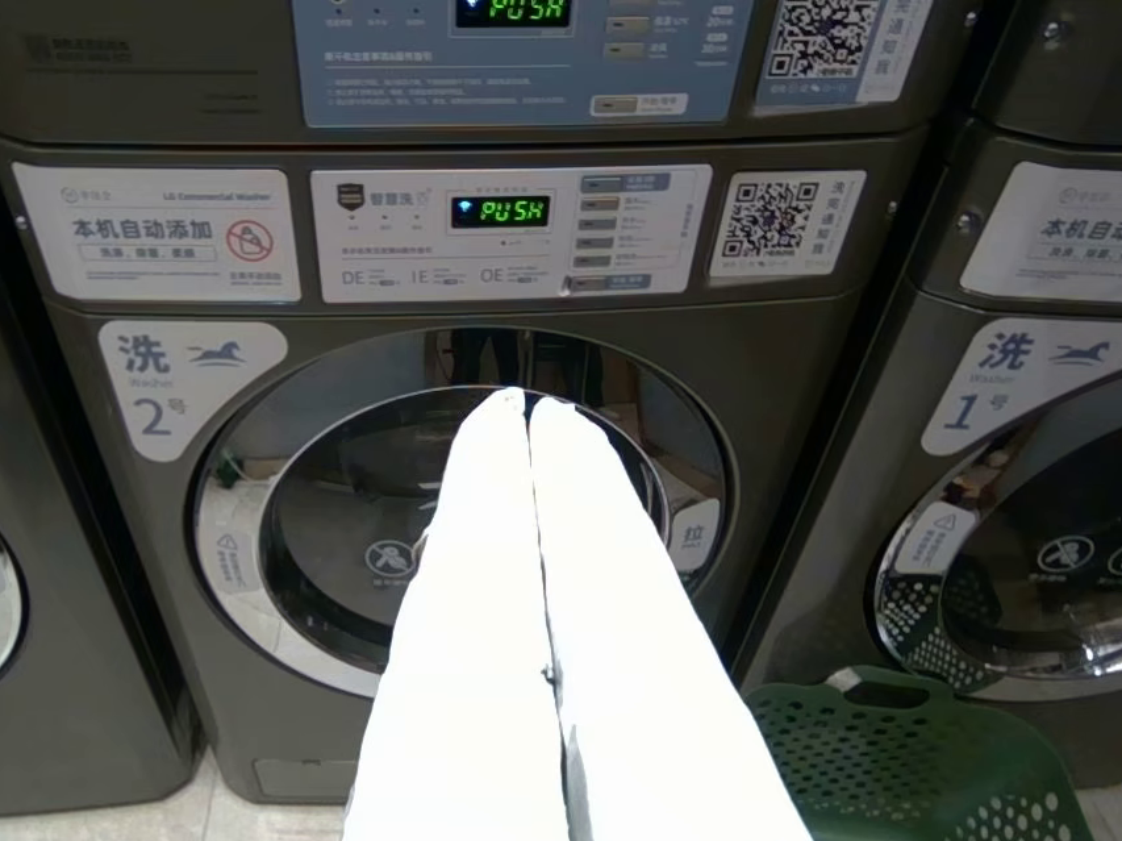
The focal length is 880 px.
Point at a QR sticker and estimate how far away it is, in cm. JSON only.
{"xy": [812, 61], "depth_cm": 56.2}
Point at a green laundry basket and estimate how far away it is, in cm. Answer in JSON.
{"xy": [929, 787], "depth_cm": 116.4}
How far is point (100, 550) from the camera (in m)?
0.921
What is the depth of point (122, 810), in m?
1.263
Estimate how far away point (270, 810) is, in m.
1.271
